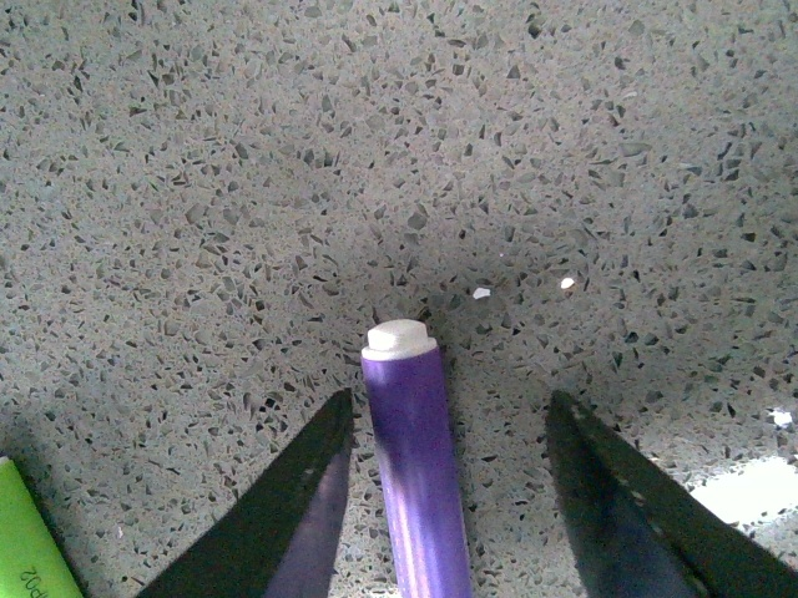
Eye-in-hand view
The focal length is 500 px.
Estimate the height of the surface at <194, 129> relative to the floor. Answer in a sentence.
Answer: It's 0.000 metres up.
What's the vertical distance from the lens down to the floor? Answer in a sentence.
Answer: The camera is at 0.102 metres.
